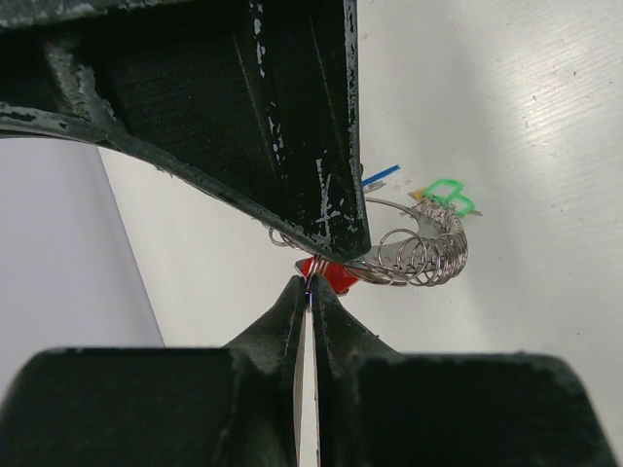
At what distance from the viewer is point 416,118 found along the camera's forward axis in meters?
0.35

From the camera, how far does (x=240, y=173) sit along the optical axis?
10.0 centimetres

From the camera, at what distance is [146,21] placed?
75 mm

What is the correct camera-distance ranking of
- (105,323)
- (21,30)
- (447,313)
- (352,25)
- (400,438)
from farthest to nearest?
1. (105,323)
2. (447,313)
3. (352,25)
4. (21,30)
5. (400,438)

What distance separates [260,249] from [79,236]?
1.138 ft

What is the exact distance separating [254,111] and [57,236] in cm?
64.1

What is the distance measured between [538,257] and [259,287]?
32.9 centimetres

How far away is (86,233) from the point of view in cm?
63.8

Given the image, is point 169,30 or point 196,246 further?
point 196,246

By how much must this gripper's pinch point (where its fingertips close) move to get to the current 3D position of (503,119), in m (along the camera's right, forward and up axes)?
(0.158, 0.164, 0.116)

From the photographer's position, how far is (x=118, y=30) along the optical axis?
7.4 cm

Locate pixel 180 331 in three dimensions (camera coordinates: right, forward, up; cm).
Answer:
(-22.0, 63.8, -15.8)

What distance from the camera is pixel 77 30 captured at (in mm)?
70

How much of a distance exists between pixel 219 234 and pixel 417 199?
0.943 feet

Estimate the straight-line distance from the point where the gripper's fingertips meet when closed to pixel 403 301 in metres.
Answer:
0.27

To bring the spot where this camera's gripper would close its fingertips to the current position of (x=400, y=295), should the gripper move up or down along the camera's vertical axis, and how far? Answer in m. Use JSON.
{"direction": "down", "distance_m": 0.043}

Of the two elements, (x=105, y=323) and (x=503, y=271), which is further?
(x=105, y=323)

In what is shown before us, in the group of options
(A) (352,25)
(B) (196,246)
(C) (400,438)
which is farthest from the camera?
(B) (196,246)

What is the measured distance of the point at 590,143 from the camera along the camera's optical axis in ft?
0.93

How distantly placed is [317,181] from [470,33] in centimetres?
28.4

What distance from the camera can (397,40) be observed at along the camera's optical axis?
13.63 inches

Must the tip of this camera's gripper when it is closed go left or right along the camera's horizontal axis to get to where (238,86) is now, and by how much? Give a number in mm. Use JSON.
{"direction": "left", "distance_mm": 18}

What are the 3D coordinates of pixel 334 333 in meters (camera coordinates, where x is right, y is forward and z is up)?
(0.005, 0.088, -0.022)

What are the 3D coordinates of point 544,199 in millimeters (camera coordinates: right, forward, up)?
(190, 308, 31)

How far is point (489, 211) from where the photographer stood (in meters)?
0.33

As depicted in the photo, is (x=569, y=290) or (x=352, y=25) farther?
(x=569, y=290)

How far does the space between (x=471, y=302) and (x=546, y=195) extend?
0.380ft
